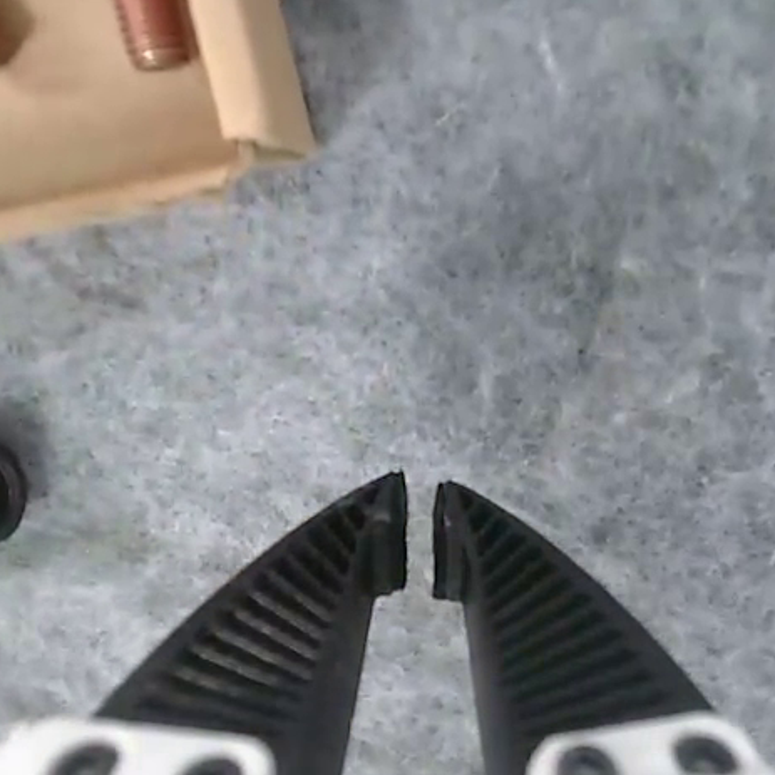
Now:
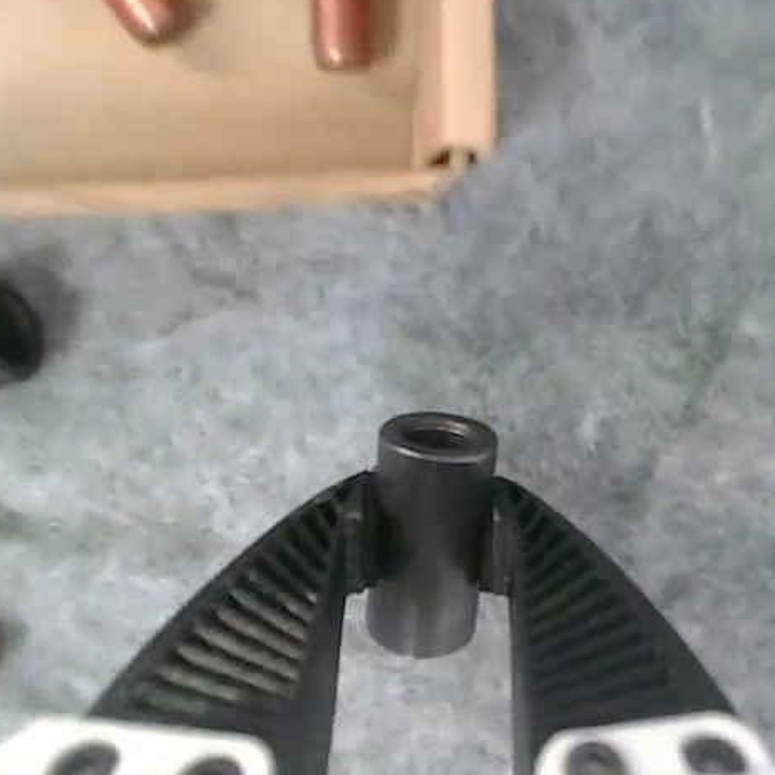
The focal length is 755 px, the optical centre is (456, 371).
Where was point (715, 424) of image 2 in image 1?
[608, 365]
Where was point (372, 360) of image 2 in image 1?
[264, 350]
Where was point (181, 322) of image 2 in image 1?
[75, 339]
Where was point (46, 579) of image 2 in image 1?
[0, 597]
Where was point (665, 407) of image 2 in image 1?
[559, 355]
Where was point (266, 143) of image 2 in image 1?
[115, 152]
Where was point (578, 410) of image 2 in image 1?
[474, 371]
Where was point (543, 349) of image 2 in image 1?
[428, 314]
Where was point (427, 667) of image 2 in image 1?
[372, 634]
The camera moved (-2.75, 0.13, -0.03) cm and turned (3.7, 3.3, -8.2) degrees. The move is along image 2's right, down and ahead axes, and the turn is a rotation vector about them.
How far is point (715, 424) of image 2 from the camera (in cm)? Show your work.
In image 1: (608, 365)
Lens distortion: small
With the camera's turn undone = (608, 365) rotated by (-3.7, -3.3, 8.2) degrees = (560, 432)
Parallax in x = 560 - 715 = -155 px
Pixels from centre = 560 - 456 = 104 px
Depth = (focal length × move right - pixels from centre × move ahead) / parallax = (755 × (-2.75) - 104 × (-0.03)) / (-155) = (-2076.25 - (-3.12)) / (-155) = -2073.13 / (-155) = 13.4 cm
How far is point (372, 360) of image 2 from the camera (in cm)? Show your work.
In image 1: (264, 350)
Lens distortion: small
With the camera's turn undone = (264, 350) rotated by (-3.7, -3.3, 8.2) degrees = (219, 368)
Parallax in x = 219 - 372 = -153 px
Pixels from centre = 219 - 456 = -237 px
Depth = (focal length × move right - pixels from centre × move ahead) / parallax = (755 × (-2.75) - (-237) × (-0.03)) / (-153) = (-2076.25 - 7.11) / (-153) = -2083.36 / (-153) = 13.6 cm
